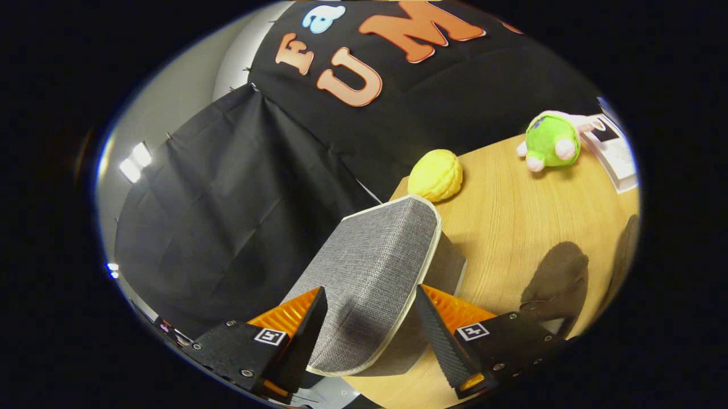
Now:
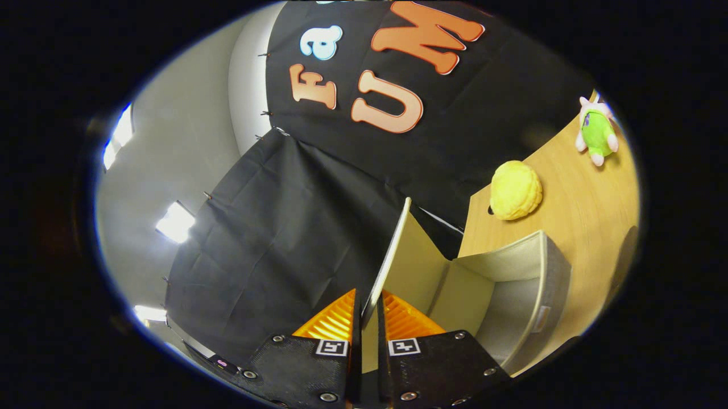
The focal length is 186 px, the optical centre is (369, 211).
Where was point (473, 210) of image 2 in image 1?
[399, 190]
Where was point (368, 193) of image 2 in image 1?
[309, 155]
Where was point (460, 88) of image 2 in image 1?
[424, 77]
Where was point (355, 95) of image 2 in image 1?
[326, 66]
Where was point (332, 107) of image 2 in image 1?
[303, 72]
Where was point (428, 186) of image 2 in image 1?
[367, 160]
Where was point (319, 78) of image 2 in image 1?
[303, 47]
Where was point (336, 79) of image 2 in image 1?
[316, 50]
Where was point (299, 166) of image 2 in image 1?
[256, 120]
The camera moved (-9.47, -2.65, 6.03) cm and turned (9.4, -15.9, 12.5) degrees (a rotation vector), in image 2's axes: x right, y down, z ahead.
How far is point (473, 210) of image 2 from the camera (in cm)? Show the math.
Match in image 1: (399, 190)
Lens distortion: too large to triangulate
Depth by eye ≈ 65.1 cm
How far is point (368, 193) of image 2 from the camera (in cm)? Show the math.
Match in image 1: (309, 155)
Lens distortion: too large to triangulate
Depth by eye ≈ 97.2 cm
